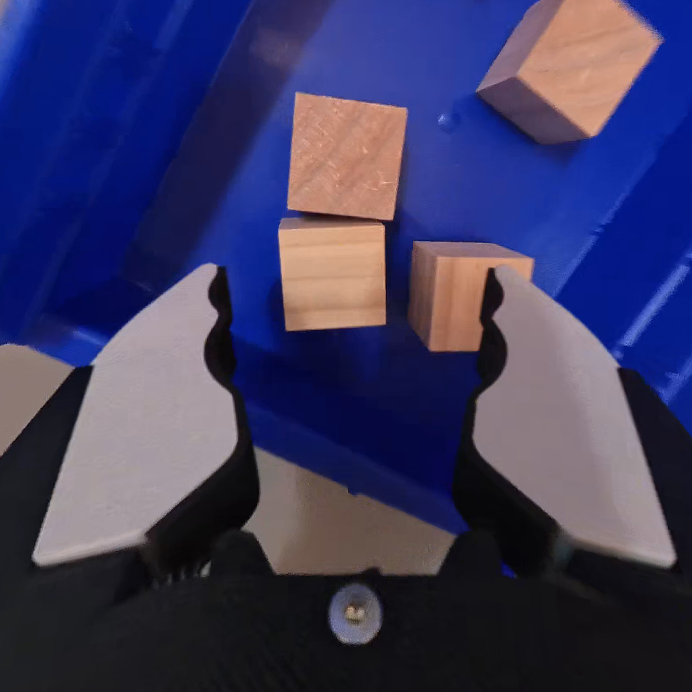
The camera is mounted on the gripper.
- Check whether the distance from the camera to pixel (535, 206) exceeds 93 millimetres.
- yes
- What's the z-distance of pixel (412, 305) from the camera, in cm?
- Roughly 20.5 centimetres from the viewpoint.
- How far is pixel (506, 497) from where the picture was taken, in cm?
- I'd estimate 6.9 centimetres.
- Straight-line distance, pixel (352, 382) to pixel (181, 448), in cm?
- ~15.7 centimetres
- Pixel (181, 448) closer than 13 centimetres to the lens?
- yes
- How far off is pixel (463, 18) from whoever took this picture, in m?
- I'd say 0.171 metres.
